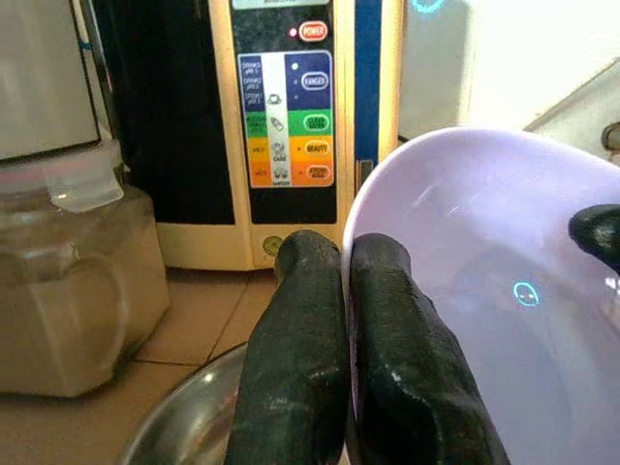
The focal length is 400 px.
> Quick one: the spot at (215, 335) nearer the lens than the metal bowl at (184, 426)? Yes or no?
no
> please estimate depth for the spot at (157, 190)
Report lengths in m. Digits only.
0.326
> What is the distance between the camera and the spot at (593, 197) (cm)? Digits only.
15.5
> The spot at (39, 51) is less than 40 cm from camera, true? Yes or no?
yes
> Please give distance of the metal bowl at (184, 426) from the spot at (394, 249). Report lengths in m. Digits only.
0.154
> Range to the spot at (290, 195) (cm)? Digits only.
31.6
